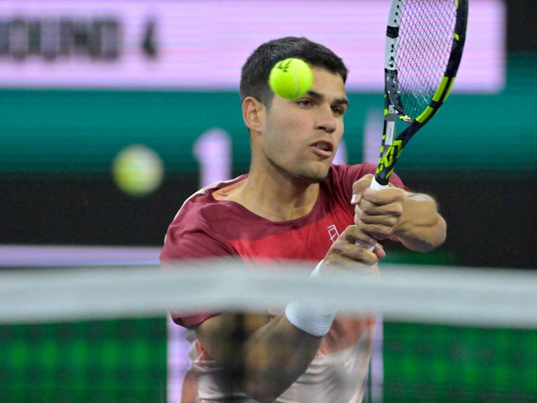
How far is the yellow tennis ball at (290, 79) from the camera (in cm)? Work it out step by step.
Opposite edges: (268, 78), (313, 78)
Actual size ≈ 5.7 cm
Size in the image = 313 − 268 = 45 px
Focal length ≈ 5130 px
Distance = focal length × actual size ÷ size in the image = 5130 × 5.7 ÷ 45 = 649.8 cm
